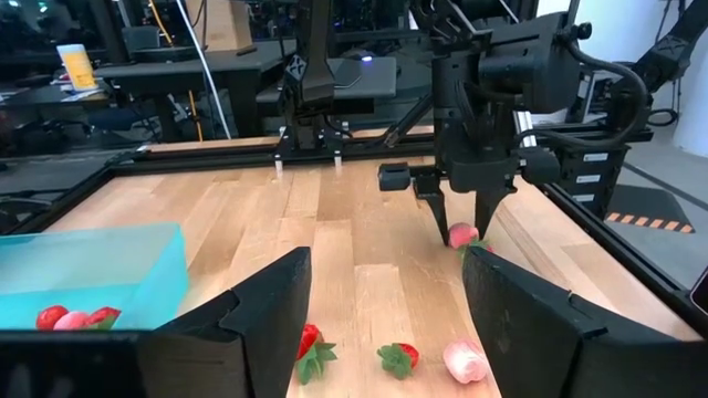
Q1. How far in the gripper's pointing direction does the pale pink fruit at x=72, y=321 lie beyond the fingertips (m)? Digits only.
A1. 0.153

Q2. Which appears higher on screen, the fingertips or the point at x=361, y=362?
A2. the fingertips

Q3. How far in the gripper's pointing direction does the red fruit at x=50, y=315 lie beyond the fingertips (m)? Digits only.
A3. 0.167

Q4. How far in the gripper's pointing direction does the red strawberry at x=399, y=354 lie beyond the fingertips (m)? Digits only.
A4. 0.115

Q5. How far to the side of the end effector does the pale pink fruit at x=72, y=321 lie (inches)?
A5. 10.0 to the left

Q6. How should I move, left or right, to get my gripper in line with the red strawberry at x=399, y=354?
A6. right

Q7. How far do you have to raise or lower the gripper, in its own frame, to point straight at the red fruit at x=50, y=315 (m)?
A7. 0.149 down

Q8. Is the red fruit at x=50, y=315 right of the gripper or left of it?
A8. left

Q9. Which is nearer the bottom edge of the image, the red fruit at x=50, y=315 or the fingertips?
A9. the red fruit at x=50, y=315

